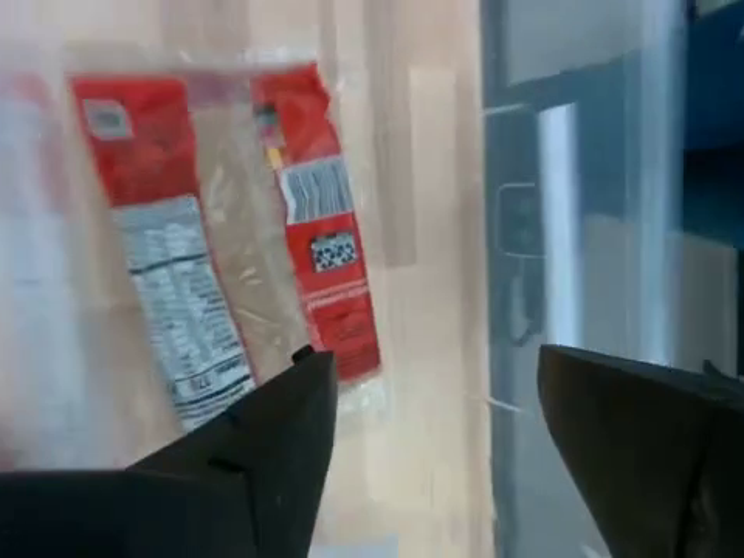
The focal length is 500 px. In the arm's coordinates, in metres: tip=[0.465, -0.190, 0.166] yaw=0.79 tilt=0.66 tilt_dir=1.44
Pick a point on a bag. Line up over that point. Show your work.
Bag: at (225, 247)
Spot straight below the gripper: (241, 332)
Gap right in the image ≈ -0.009 m
Gap up in the image ≈ 0.040 m
Image right, in the arm's axes = (cos(yaw), sin(yaw)) = (cos(0.79), sin(0.79)) = (0.704, 0.710)
Image up, in the arm's axes = (-sin(yaw), cos(yaw)) = (-0.710, 0.704)
Move = gap right · image right + gap up · image up = -0.009 · (0.704, 0.710) + 0.040 · (-0.710, 0.704) = (-0.035, 0.022) m
Goal = tip + move = (0.465, -0.190) + (-0.035, 0.022) = (0.430, -0.168) m
Distance to move = √((-0.035)² + 0.022²) = 0.041 m
Lined up to begin with (within 0.02 m)? 0.041 ≥ 0.02, so no
